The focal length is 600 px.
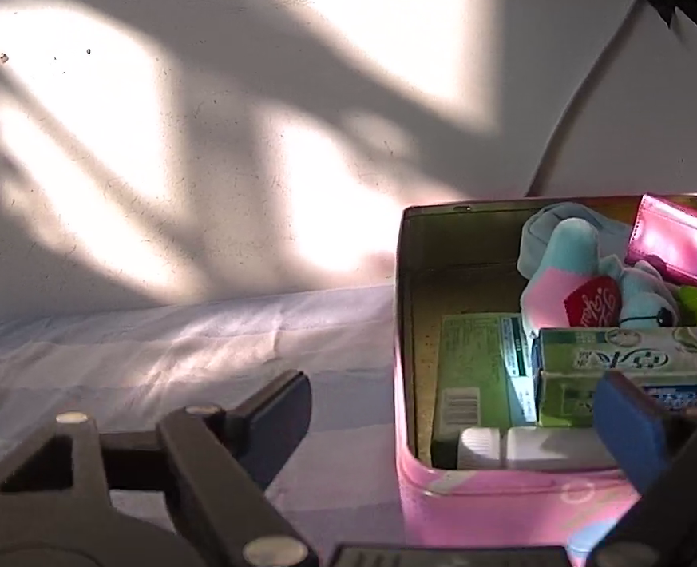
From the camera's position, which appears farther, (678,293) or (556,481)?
(678,293)

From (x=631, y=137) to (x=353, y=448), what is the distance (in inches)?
14.14

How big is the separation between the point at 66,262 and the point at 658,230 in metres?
0.47

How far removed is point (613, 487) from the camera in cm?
19.7

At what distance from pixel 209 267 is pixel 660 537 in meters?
0.46

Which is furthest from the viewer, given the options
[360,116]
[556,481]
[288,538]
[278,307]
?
[278,307]

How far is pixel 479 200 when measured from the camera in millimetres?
471

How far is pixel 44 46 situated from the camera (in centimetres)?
39.4

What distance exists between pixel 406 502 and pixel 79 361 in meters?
0.30

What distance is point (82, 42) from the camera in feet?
1.30

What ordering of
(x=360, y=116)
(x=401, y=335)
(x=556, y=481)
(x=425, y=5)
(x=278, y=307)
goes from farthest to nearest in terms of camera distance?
(x=278, y=307), (x=360, y=116), (x=425, y=5), (x=401, y=335), (x=556, y=481)

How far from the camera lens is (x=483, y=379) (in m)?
0.32

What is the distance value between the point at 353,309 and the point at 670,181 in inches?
12.47

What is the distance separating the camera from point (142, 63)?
41.0 cm

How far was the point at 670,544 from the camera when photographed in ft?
0.19

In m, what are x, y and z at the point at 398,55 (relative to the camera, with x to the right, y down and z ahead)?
(0.034, -0.171, 0.425)

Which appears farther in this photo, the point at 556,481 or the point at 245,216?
the point at 245,216

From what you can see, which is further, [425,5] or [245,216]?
[245,216]

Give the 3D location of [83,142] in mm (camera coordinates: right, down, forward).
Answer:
(-215, -107, 434)

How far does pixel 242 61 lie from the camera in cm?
41.7

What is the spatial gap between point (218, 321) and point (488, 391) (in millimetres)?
240

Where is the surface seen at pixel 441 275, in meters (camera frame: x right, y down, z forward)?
(0.078, -0.006, 0.492)

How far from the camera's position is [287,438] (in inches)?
4.90
